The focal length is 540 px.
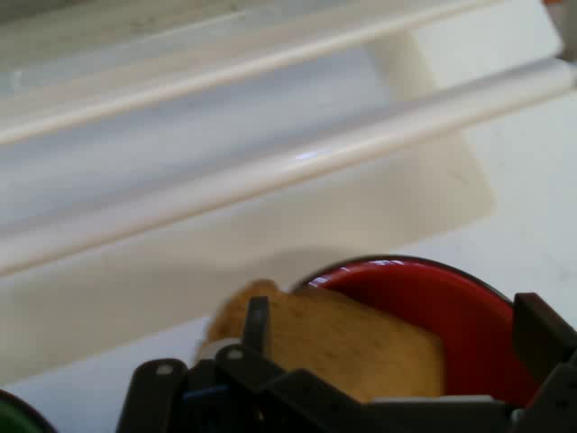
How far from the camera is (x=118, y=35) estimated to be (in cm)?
39.8

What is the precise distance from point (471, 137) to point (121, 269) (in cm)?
24.4

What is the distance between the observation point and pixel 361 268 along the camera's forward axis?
263 mm

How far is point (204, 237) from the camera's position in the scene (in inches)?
13.37

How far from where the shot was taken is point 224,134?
0.373 metres

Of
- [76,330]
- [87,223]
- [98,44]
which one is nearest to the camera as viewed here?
[87,223]

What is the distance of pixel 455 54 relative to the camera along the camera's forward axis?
40.2 cm

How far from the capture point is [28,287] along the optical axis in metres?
0.326

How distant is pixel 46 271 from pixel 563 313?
305mm

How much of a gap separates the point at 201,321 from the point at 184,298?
0.018 meters

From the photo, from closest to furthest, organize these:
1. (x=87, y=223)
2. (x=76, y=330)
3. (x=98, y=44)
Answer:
(x=87, y=223)
(x=76, y=330)
(x=98, y=44)

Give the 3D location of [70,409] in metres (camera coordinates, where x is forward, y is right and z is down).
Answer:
(0.296, -0.117, 0.105)

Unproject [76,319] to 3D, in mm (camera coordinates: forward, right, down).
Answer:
(318, -123, 60)

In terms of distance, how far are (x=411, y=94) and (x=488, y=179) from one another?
0.266 ft

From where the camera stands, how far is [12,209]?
0.349 m

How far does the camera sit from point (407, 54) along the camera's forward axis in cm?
40.2

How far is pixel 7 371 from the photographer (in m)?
0.305

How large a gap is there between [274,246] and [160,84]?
158mm

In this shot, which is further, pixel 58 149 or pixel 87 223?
pixel 58 149

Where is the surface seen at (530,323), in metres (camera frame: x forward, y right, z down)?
(0.159, 0.070, 0.031)

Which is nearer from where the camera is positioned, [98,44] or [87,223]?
[87,223]

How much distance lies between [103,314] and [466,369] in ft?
0.667
